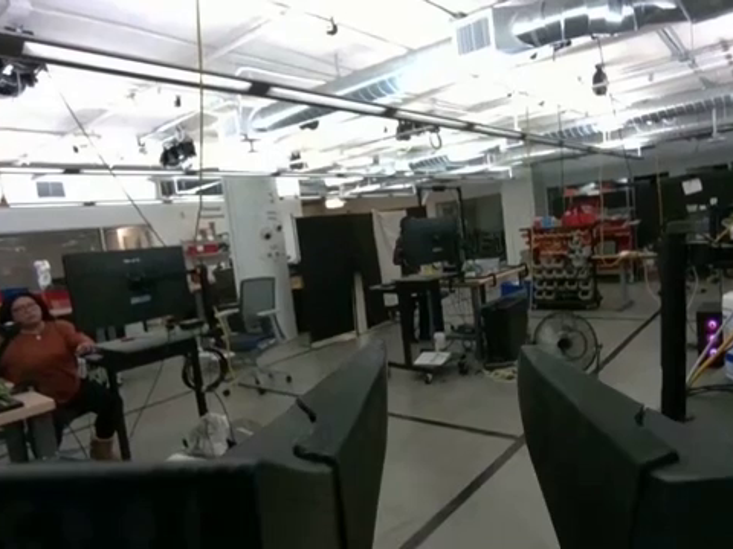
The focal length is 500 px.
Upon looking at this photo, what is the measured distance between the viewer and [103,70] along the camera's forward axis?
2489mm

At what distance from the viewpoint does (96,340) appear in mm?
3017

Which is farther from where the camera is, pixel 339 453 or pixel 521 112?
pixel 521 112

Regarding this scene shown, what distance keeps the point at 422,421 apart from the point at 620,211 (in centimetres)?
358.2

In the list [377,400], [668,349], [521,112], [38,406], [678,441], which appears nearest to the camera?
[678,441]

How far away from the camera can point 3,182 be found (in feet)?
15.724

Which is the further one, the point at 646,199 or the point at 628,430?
the point at 646,199

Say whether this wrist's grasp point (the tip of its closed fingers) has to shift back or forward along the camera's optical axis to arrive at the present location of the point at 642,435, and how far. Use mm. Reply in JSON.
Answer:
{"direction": "back", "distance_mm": 45}

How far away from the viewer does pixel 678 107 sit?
16.539 ft

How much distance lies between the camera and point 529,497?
8.009 ft

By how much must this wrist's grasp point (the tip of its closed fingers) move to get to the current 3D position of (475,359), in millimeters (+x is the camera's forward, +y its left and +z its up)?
(4380, -990, -762)

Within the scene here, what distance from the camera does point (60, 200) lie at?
4999mm

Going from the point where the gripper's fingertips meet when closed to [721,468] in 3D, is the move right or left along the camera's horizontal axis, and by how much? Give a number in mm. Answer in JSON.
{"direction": "right", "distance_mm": 21}

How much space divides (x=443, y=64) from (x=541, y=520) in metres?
3.312

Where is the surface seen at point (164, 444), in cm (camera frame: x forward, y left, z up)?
(349.3, 137.5, -116.6)

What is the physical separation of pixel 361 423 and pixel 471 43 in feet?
13.011

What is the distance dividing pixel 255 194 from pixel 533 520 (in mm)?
4259

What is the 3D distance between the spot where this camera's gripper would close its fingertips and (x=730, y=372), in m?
1.351

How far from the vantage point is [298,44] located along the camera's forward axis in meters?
3.950

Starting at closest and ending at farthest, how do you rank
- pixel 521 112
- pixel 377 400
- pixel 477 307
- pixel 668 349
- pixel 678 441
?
pixel 678 441 < pixel 377 400 < pixel 668 349 < pixel 477 307 < pixel 521 112

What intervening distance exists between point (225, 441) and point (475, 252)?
344.0 cm

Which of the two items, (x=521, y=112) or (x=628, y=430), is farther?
(x=521, y=112)

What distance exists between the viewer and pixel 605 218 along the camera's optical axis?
5341mm

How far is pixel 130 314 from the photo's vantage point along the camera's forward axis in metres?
2.948

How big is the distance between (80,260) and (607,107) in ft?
17.274

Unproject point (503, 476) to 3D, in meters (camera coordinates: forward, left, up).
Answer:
(2.670, -0.759, -1.124)

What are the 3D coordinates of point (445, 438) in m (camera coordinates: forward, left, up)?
(3.252, -0.527, -1.095)
